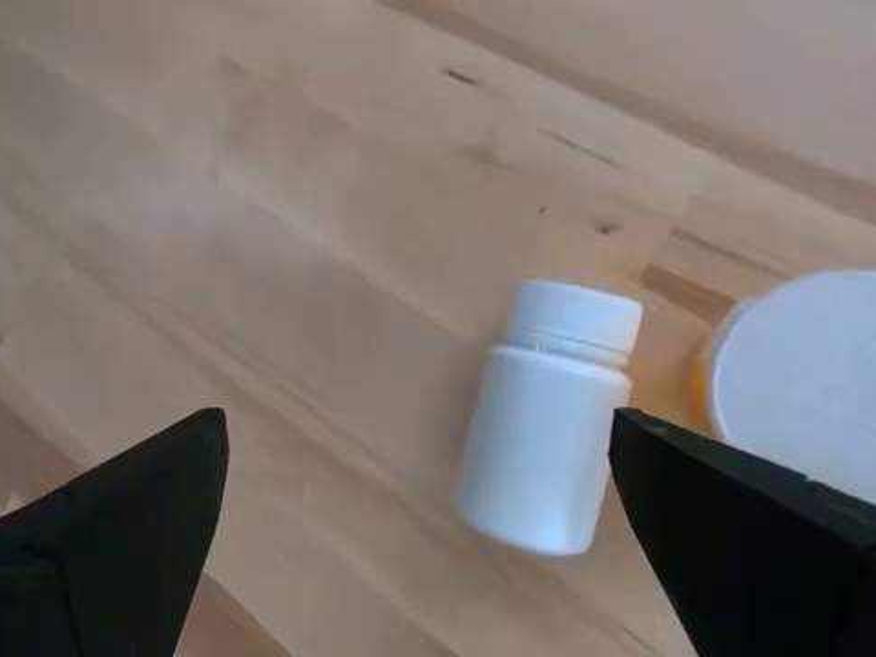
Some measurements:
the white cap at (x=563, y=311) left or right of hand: right
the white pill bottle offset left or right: right by 3.6 centimeters
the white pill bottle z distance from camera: 15.3 centimeters
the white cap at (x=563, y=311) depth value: 15.5 centimeters
